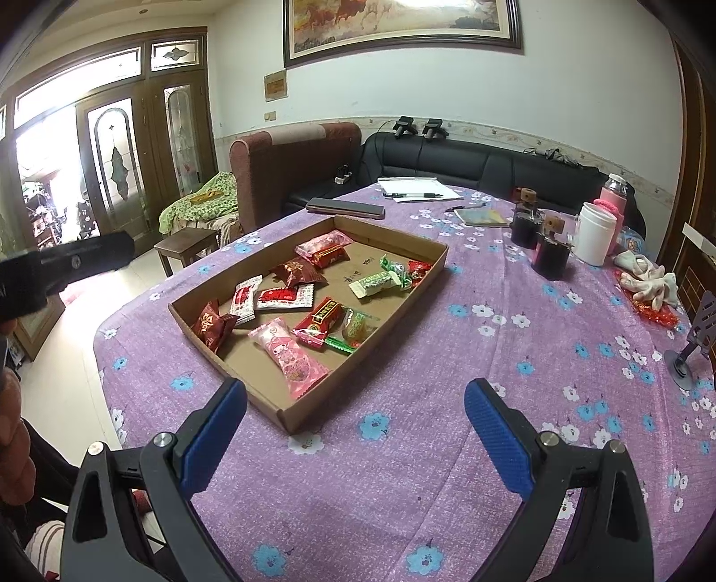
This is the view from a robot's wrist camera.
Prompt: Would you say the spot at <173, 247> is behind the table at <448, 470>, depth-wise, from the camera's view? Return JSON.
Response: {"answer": true}

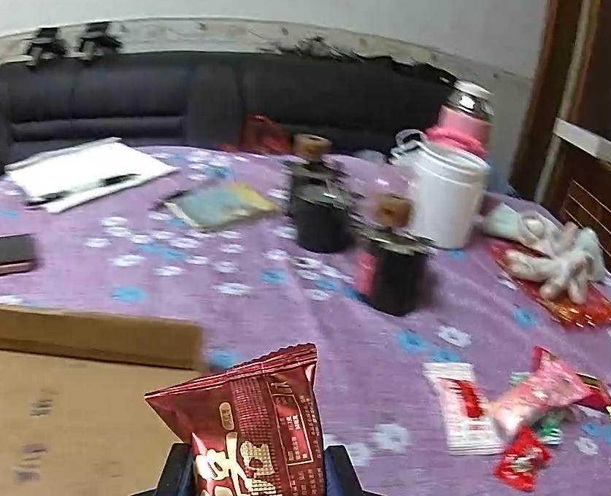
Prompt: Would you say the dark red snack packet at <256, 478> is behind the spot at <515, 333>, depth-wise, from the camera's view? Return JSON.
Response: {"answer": false}

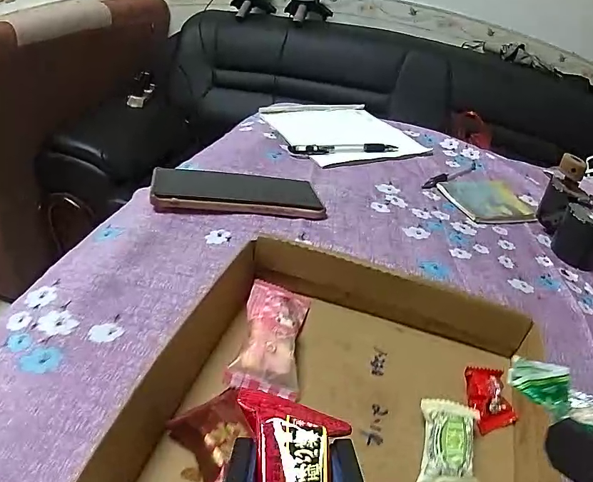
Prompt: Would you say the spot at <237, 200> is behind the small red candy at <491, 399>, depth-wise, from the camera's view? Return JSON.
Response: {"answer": true}

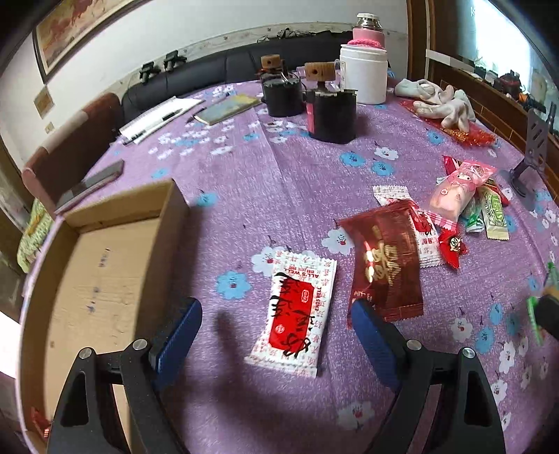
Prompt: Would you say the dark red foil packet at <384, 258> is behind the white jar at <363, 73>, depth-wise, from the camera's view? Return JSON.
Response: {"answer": false}

